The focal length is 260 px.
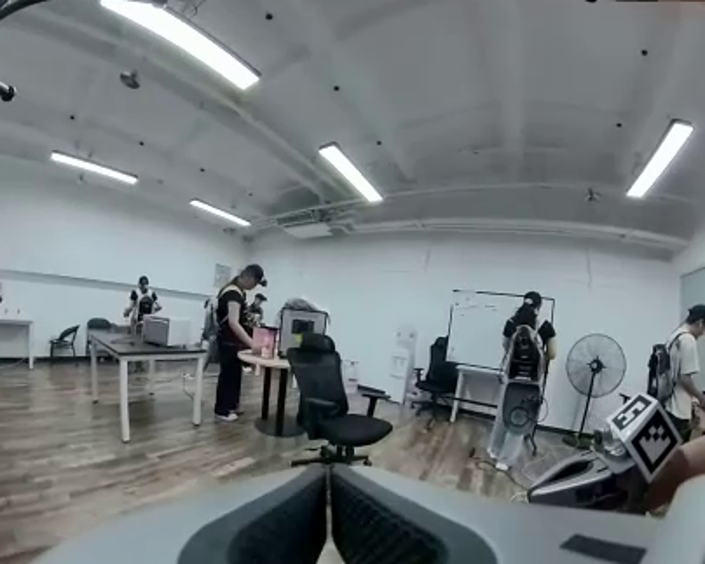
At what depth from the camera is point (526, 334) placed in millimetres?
2190

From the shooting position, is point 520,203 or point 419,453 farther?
point 520,203

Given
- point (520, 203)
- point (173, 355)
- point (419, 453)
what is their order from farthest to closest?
point (520, 203) > point (419, 453) > point (173, 355)

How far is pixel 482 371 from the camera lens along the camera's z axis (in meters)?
2.875

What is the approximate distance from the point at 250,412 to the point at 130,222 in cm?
404.1

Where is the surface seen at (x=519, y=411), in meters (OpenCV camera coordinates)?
(1.540, 1.078, 2.001)

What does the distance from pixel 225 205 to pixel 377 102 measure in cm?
336.9

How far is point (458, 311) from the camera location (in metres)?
3.117

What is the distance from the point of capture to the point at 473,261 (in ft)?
12.904

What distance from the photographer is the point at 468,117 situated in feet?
9.503

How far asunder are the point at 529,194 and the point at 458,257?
148.5cm

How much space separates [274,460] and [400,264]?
3.495 m

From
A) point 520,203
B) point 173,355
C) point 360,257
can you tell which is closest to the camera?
point 173,355

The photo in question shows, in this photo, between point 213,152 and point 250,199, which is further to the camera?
point 250,199

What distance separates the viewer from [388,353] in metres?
4.091

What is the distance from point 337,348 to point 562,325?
3.494 meters

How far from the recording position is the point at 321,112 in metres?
2.991

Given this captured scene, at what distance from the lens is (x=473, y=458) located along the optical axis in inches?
80.02

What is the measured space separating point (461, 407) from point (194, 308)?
5265mm

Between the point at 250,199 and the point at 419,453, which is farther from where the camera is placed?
the point at 250,199

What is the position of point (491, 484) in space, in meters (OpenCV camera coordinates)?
(1.163, 1.521, 1.584)

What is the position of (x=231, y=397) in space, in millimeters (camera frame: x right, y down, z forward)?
(-1209, 1119, 2266)

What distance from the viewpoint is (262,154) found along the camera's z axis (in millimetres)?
3595
